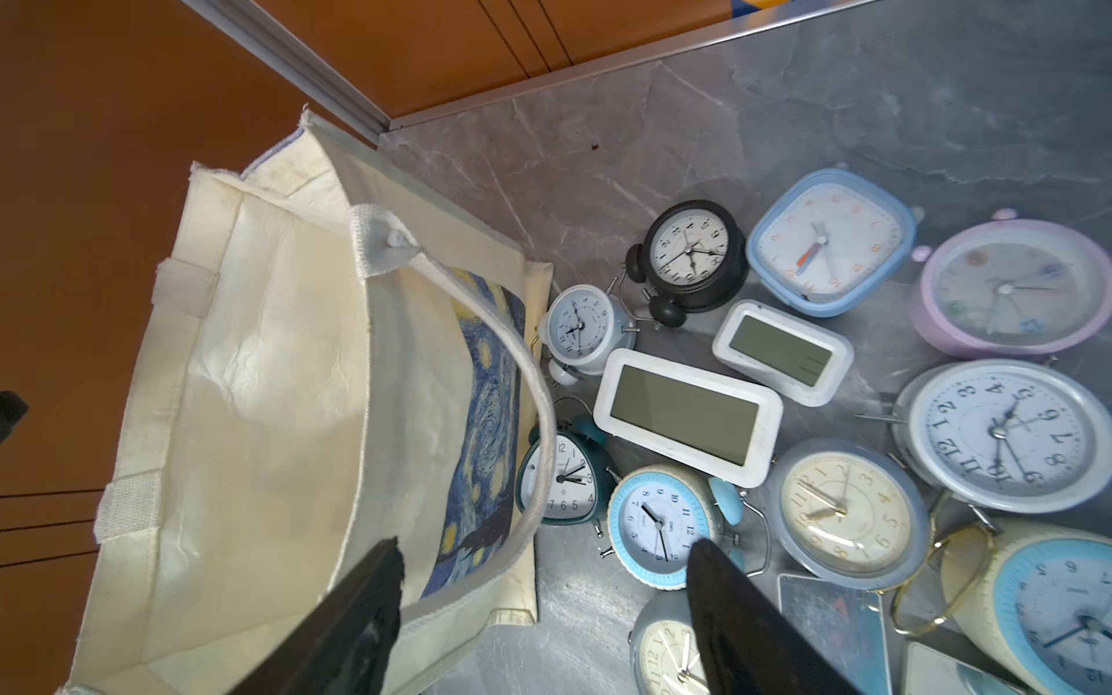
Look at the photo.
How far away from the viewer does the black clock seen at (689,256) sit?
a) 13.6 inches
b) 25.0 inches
a

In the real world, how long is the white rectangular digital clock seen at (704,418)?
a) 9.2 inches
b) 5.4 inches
b

